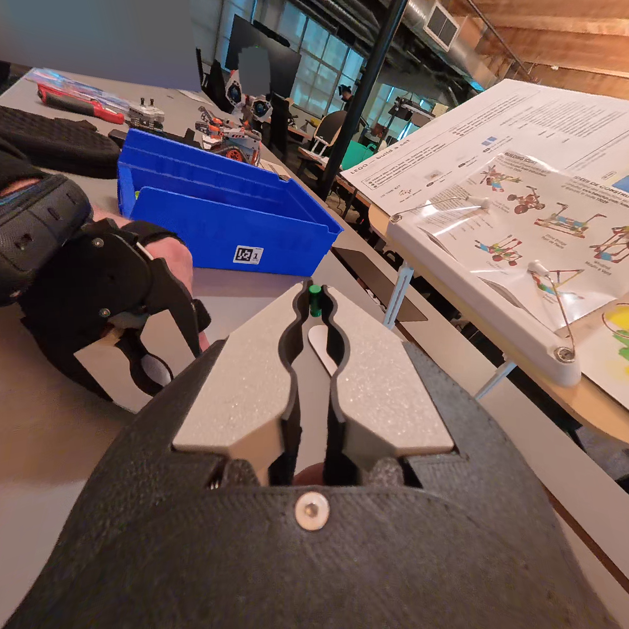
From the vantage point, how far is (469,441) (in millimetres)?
65

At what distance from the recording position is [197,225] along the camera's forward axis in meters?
0.353

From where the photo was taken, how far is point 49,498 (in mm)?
173

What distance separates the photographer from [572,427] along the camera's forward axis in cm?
112.3

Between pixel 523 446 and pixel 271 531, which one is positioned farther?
pixel 523 446

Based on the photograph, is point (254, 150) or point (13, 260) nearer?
point (13, 260)

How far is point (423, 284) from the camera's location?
221.0 cm

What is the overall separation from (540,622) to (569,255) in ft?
0.935

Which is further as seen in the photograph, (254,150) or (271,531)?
(254,150)

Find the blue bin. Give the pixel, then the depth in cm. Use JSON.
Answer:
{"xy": [233, 230], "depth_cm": 37.8}

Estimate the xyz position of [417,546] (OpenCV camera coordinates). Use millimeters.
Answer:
(16, 37, 46)

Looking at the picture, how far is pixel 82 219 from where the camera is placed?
0.541ft

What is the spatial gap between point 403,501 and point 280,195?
60.8 cm

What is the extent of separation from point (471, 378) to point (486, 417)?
0.457 metres

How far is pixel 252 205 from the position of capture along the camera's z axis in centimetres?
57.2

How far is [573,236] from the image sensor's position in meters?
0.242

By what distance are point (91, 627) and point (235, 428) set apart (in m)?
0.034

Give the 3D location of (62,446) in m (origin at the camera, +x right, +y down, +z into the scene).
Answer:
(-0.168, 0.087, 0.194)
